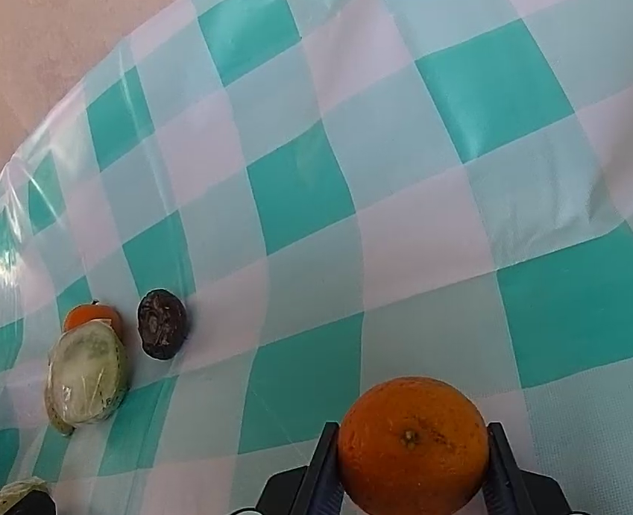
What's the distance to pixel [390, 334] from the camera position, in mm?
Approximately 173 mm.
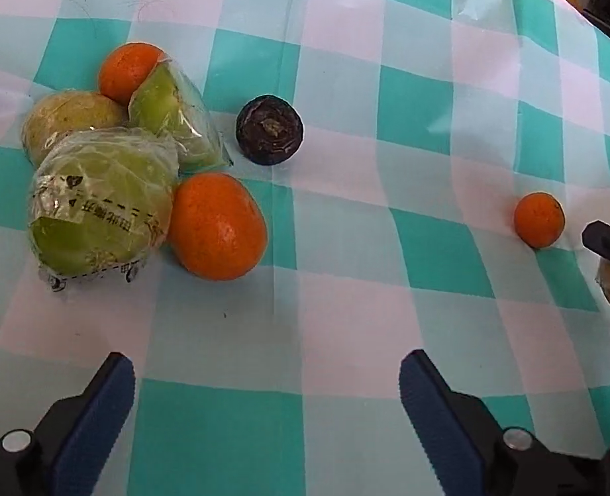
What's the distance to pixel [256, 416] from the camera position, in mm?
Approximately 129 mm.
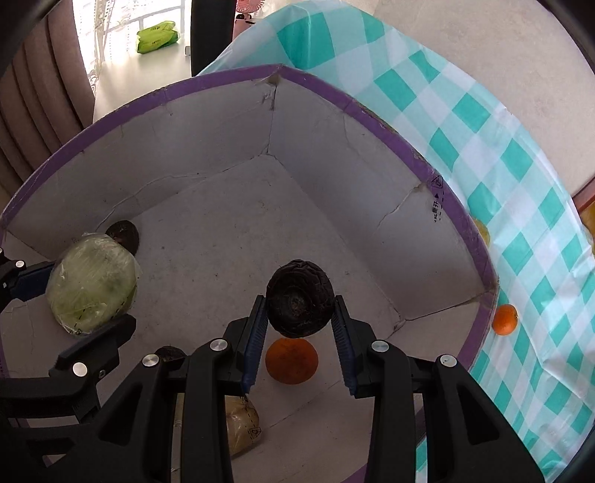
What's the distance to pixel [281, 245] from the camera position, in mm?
Approximately 211 mm.
